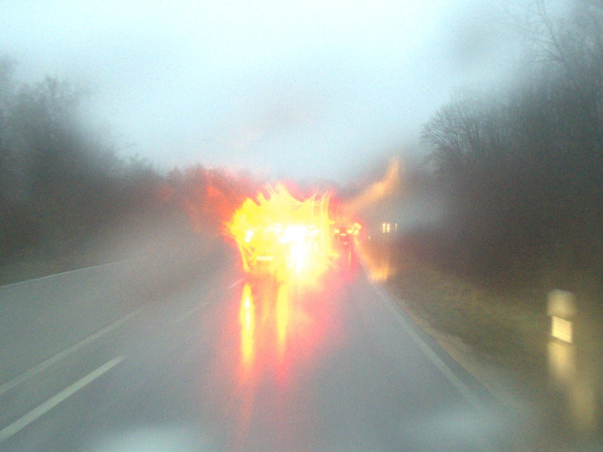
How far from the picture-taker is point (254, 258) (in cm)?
2097

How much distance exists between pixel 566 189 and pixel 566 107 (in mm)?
2526

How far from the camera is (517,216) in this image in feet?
77.6

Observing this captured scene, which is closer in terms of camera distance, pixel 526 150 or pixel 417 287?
pixel 417 287

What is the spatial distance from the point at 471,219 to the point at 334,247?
26178 mm

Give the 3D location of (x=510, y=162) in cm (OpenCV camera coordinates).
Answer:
(842, -244, 2677)

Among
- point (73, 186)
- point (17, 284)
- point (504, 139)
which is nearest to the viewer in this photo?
point (17, 284)

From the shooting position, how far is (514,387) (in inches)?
273

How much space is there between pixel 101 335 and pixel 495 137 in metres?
22.9

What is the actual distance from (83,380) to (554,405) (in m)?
4.51

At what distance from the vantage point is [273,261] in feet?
68.8

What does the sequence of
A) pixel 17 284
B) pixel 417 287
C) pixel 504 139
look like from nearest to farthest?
1. pixel 17 284
2. pixel 417 287
3. pixel 504 139

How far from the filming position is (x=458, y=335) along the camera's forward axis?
33.7 feet

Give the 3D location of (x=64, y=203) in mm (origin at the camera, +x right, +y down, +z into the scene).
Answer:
(-14410, -1323, 41065)

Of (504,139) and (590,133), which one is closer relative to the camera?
(590,133)

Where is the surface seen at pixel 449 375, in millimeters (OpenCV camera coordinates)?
(1613, 1556, 7271)

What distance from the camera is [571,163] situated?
821 inches

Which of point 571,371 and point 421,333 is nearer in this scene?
point 571,371

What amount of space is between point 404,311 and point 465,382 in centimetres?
648

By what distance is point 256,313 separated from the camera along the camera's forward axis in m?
20.9

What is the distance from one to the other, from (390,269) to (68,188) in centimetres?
2447

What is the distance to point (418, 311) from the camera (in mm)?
13254

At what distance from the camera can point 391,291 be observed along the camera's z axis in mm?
17030
